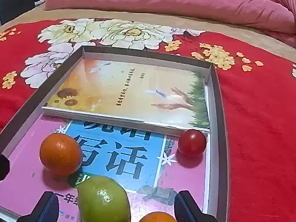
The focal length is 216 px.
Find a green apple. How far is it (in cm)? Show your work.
Position in the image: (104, 207)
Edges: (78, 210), (129, 202)
Size in pixels = √((129 − 78)² + (210 − 202)²) = 52 px
Physical size ≈ 3.8 cm
Depth = focal length × physical size / size in pixels = 216 × 3.8 / 52 = 15.8 cm
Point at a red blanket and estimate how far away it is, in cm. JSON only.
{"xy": [278, 173], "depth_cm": 18.8}
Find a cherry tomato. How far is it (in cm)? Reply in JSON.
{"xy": [191, 142], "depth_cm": 20.4}
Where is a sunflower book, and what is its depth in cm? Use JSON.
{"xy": [131, 96], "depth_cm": 27.4}
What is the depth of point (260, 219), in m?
0.159
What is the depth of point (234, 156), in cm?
21.2
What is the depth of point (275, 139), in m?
0.219
